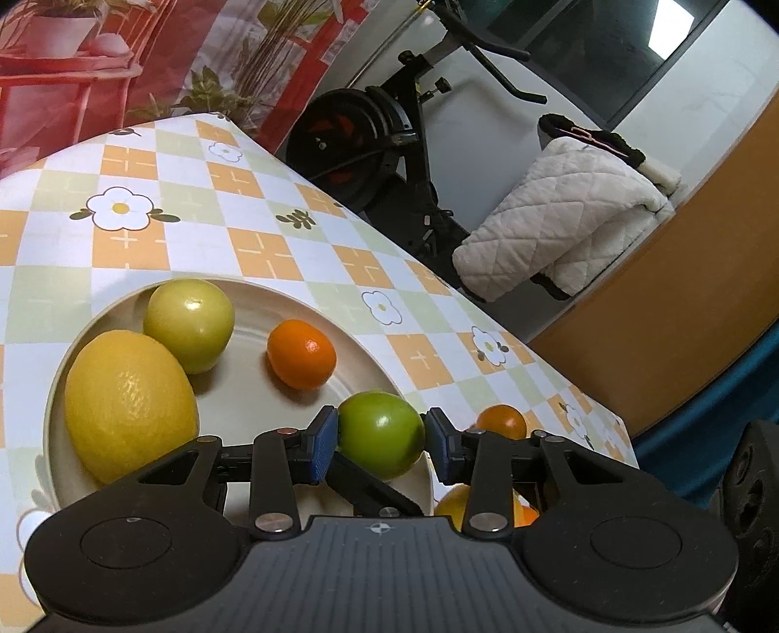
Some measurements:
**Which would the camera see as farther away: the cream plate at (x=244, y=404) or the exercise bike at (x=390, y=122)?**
the exercise bike

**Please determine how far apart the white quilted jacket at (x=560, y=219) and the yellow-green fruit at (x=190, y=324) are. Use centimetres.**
76.2cm

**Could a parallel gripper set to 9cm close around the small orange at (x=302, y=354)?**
yes

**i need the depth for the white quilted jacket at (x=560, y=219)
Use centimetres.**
69.4cm

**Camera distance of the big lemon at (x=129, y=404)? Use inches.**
3.8in

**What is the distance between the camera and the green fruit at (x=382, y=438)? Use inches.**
5.8in

